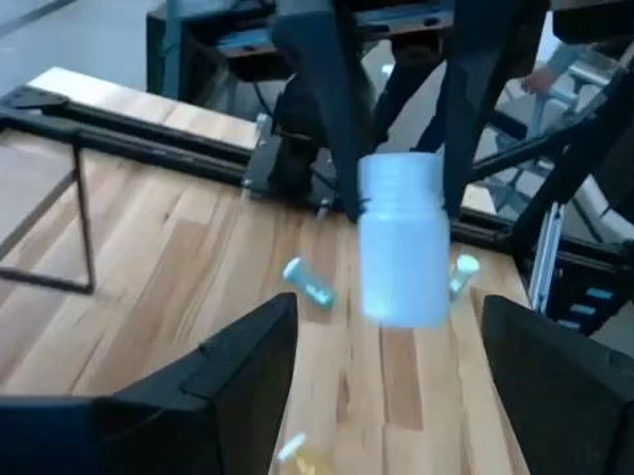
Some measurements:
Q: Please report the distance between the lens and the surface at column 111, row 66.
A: It's about 249.1 cm away.
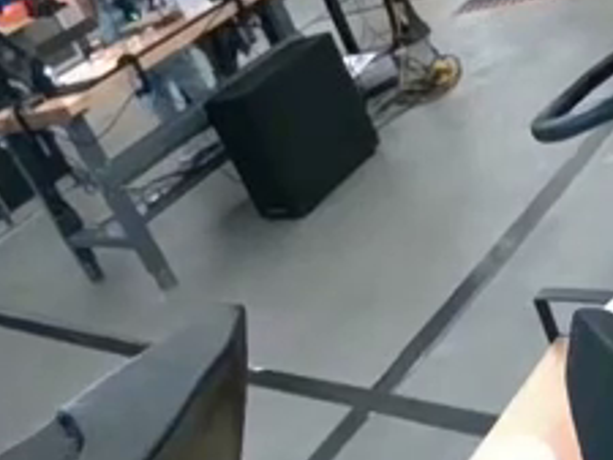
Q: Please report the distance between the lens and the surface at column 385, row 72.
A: It's about 429.5 cm away.
